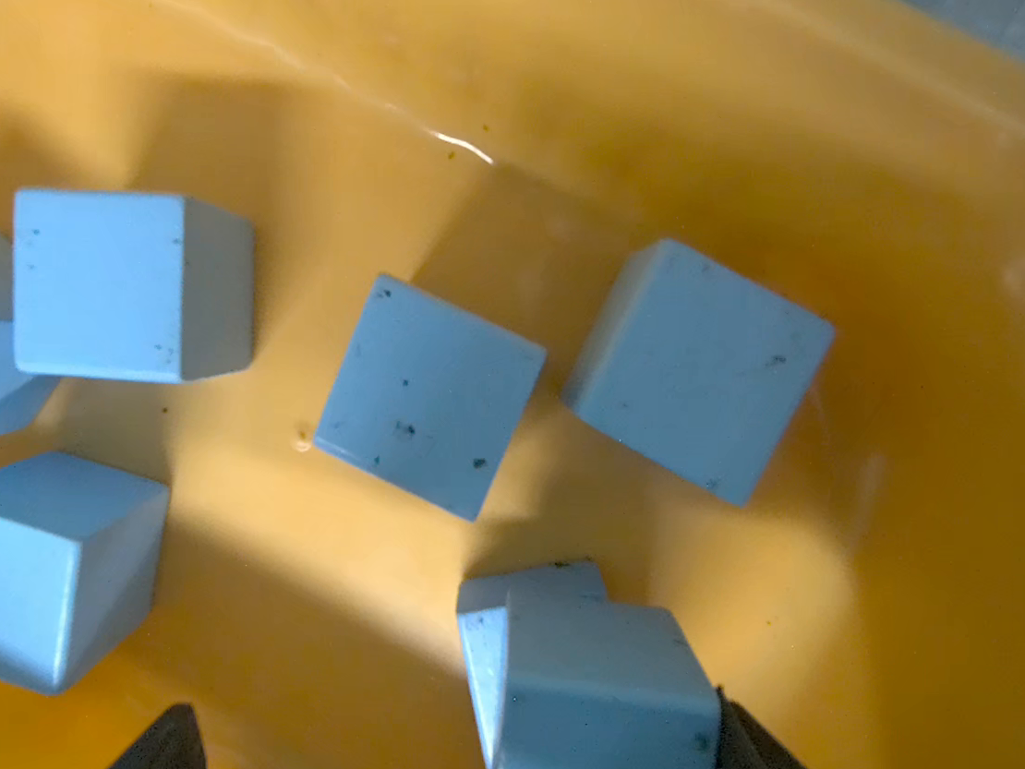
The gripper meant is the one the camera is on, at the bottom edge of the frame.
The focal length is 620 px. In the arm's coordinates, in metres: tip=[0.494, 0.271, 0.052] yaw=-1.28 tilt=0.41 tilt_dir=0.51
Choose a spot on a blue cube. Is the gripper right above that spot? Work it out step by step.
Blue cube: pixel (600, 750)
Where the gripper would land: (452, 661)
Gap right in the picture ≈ 0.023 m
Gap up in the picture ≈ 0.006 m, ignoring height (the point only appears below the landing spot because of the viewpoint)
Picture right, in the arm's axes = (cos(yaw), sin(yaw)) = (cos(-1.28), sin(-1.28)) = (0.287, -0.958)
Picture up, in the arm's axes = (-sin(yaw), cos(yaw)) = (0.958, 0.287)
Move = gap right * picture right + gap up * picture up = 0.023 * (0.287, -0.958) + 0.006 * (0.958, 0.287) = (0.012, -0.020) m
Goal = tip + move = (0.494, 0.271) + (0.012, -0.020) = (0.506, 0.251) m
Distance to move = sqrt(0.012^2 + (-0.020)^2) = 0.023 m
Lined up (within 0.02 m)? 0.023 >= 0.02, so no
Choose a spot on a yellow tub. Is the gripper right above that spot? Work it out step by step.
Yellow tub: pixel (974, 125)
Where the gripper would land: (452, 661)
Gap right in the picture ≈ 0.058 m
Gap up in the picture ≈ 0.079 m
Picture right, in the arm's axes = (cos(yaw), sin(yaw)) = (cos(-1.28), sin(-1.28)) = (0.287, -0.958)
Picture up, in the arm's axes = (-sin(yaw), cos(yaw)) = (0.958, 0.287)
Move = gap right * picture right + gap up * picture up = 0.058 * (0.287, -0.958) + 0.079 * (0.958, 0.287) = (0.092, -0.033) m
Goal = tip + move = (0.494, 0.271) + (0.092, -0.033) = (0.586, 0.238) m
Distance to move = sqrt(0.092^2 + (-0.033)^2) = 0.098 m
Lined up (within 0.02 m)? 0.098 >= 0.02, so no
